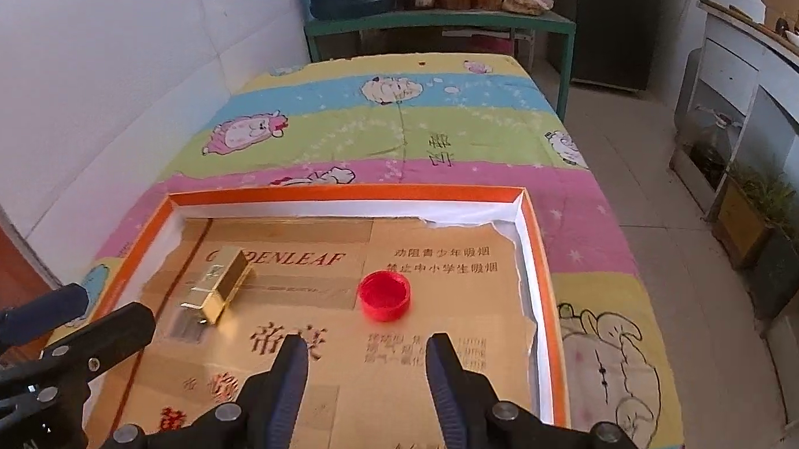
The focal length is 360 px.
The real-world width of the red cap at x=384, y=292 is close to 31 millimetres.
The shallow orange-rimmed box at x=445, y=204 lies at roughly 249 millimetres from the camera.
Relative to the camera, the cartoon quilt at x=390, y=118 sits at a depth of 391 millimetres.
